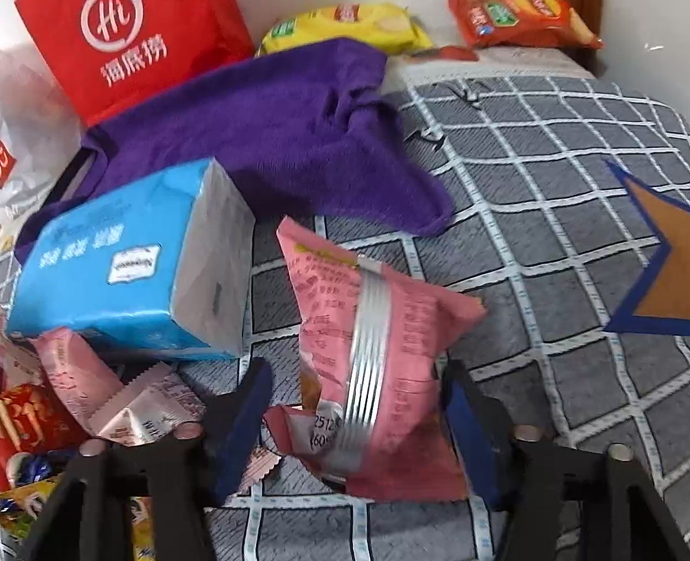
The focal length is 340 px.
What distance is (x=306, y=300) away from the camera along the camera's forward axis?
10.1 centimetres

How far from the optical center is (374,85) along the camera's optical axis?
0.618 feet

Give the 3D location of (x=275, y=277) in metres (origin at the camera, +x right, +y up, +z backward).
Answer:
(-0.035, 0.002, -0.171)

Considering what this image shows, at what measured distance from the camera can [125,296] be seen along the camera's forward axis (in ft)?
0.37

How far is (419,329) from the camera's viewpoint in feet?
0.31

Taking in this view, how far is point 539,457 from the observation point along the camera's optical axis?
62 mm

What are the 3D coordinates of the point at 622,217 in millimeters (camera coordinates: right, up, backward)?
(157, 36, -144)

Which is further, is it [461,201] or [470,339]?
[461,201]

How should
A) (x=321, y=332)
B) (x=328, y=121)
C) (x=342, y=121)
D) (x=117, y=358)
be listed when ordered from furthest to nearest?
(x=328, y=121) → (x=342, y=121) → (x=117, y=358) → (x=321, y=332)

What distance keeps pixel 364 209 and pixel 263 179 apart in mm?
55

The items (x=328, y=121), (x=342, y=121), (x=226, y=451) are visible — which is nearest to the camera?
(x=226, y=451)

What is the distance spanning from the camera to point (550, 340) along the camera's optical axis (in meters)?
0.12

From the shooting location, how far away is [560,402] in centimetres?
10.7

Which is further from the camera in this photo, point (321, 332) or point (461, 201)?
point (461, 201)

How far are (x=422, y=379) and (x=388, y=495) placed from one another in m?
0.04

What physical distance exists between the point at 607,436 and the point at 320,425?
110 mm

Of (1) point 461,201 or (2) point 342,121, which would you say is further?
(2) point 342,121

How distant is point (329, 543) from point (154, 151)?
33.8cm

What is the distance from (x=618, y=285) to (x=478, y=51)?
304 millimetres

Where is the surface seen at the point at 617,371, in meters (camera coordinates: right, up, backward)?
(0.114, -0.039, -0.105)

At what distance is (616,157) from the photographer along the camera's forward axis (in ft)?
0.56

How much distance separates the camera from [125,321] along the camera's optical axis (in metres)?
0.11

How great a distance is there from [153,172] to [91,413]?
0.22 m
